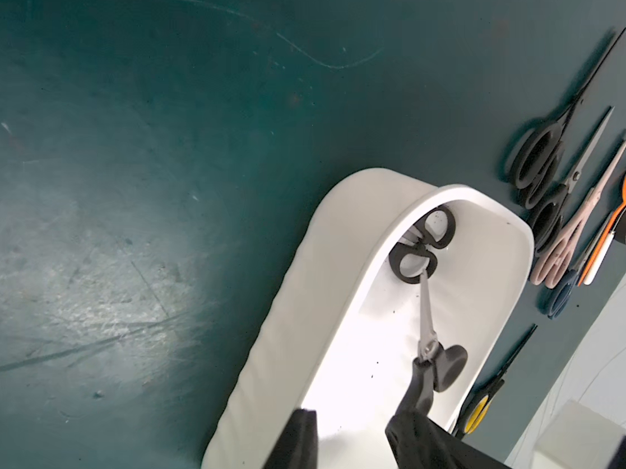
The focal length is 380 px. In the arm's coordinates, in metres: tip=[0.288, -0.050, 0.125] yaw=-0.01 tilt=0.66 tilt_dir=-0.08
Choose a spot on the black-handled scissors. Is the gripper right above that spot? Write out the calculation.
Black-handled scissors: at (539, 156)
Spot straight below the gripper: (208, 234)
Offset right in the picture ≈ 0.275 m
Offset up in the picture ≈ -0.023 m, after correcting for the viewing angle (in raw pixels, the point is above the landing spot)
Picture right, in the arm's axes = (cos(yaw), sin(yaw)) = (cos(-0.01), sin(-0.01)) = (1.000, -0.010)
Picture up, in the arm's axes = (-sin(yaw), cos(yaw)) = (0.010, 1.000)
Move = offset right * picture right + offset up * picture up = 0.275 * (1.000, -0.010) + (-0.023) * (0.010, 1.000) = (0.275, -0.026) m
New position = tip + move = (0.288, -0.050) + (0.275, -0.026) = (0.563, -0.076) m
Distance to move = sqrt(0.275^2 + (-0.026)^2) = 0.276 m
Lined up (within 0.02 m)? 0.276 >= 0.02, so no
